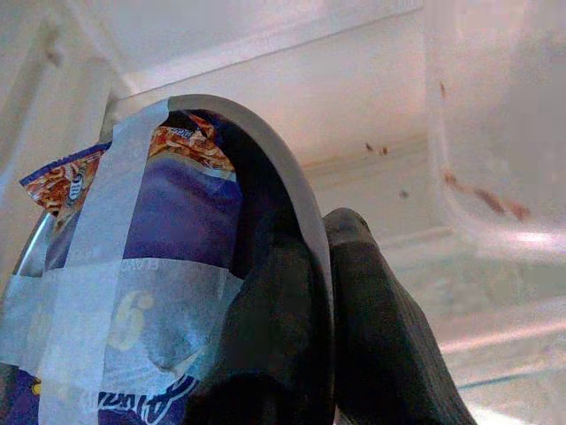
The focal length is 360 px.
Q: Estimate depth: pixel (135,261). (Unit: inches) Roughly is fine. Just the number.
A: 4
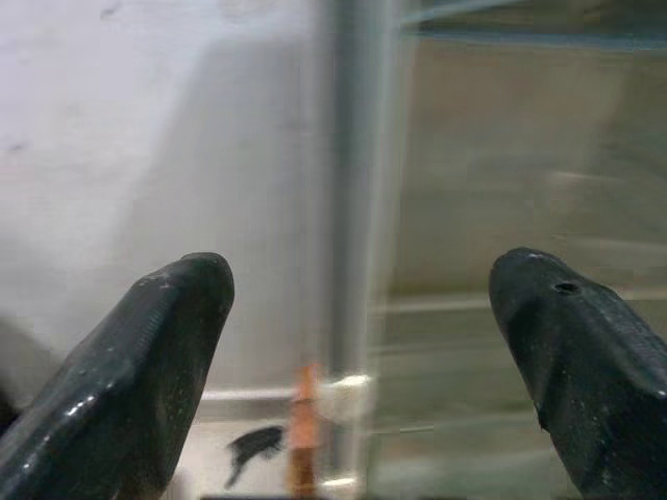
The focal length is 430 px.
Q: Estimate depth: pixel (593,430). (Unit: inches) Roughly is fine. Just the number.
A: 3
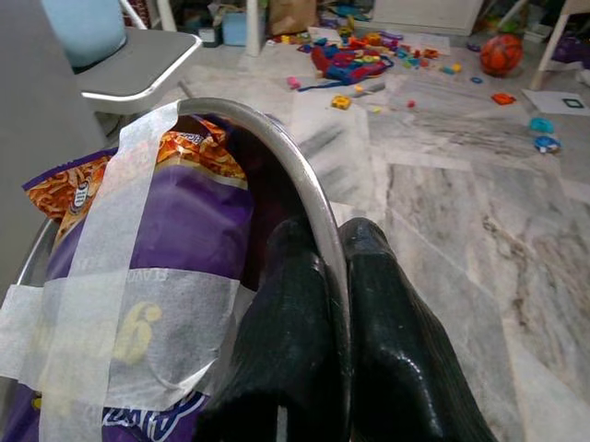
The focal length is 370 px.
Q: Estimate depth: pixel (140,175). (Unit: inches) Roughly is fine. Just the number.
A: 5
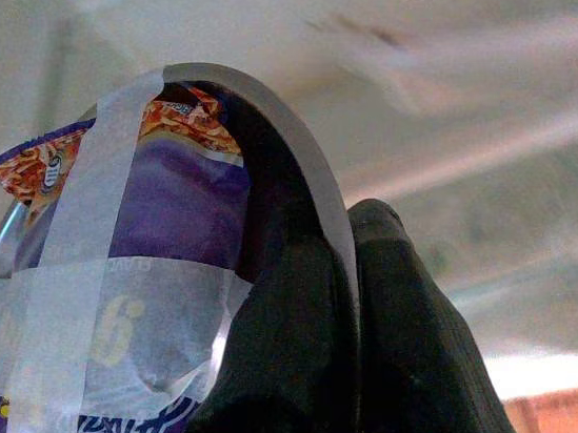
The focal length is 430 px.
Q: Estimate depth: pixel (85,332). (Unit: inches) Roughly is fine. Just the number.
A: 4
